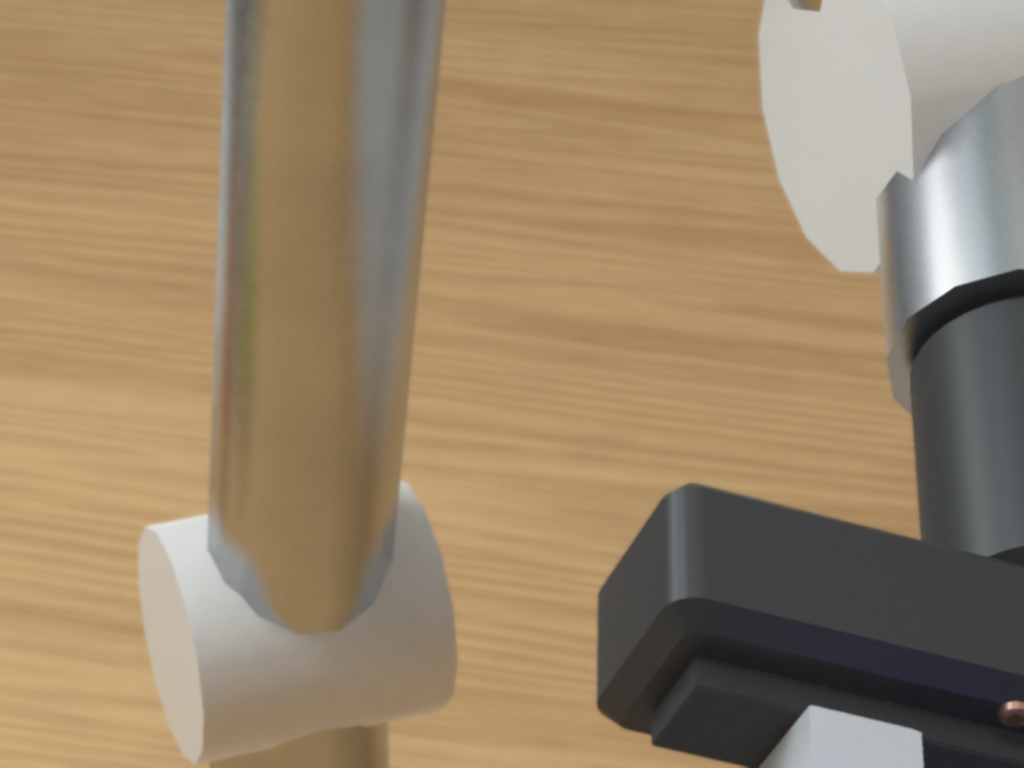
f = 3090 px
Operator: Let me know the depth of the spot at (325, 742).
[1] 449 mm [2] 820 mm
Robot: [2]
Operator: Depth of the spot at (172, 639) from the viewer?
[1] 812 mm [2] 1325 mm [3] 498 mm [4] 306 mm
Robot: [1]
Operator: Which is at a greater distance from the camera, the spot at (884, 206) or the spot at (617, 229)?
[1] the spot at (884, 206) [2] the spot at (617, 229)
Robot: [2]
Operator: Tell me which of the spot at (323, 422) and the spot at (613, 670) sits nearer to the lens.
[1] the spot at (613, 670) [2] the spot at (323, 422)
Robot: [1]
